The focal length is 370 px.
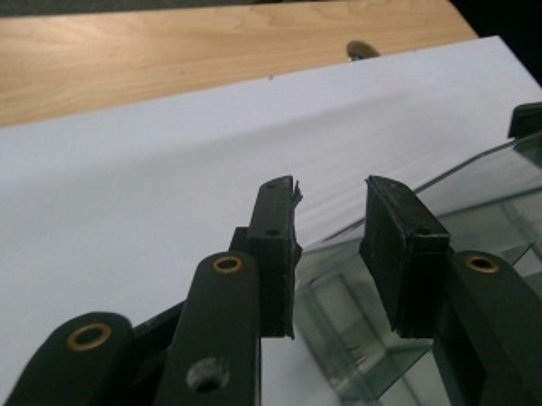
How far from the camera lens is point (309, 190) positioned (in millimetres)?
265

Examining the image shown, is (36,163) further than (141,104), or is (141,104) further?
(141,104)

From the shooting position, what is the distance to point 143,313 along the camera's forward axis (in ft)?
0.635

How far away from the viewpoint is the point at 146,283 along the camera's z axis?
0.658 ft

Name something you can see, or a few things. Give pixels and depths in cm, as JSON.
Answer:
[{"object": "box", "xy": [375, 337], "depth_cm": 23.1}]

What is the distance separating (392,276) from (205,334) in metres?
0.047

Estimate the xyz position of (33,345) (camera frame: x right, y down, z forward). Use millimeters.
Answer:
(-108, 65, 173)

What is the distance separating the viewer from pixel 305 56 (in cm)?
36.3

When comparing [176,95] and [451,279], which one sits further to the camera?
[176,95]

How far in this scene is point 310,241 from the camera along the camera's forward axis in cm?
24.7

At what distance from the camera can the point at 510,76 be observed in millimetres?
451

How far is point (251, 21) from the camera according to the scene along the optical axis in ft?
1.167

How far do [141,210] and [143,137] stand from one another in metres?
0.051

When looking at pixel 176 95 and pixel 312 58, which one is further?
pixel 312 58

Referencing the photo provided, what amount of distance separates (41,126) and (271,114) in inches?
5.90

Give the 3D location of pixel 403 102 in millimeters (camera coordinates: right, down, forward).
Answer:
(130, -98, 351)

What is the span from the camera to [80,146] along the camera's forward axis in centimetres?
22.2

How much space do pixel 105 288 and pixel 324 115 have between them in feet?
0.673
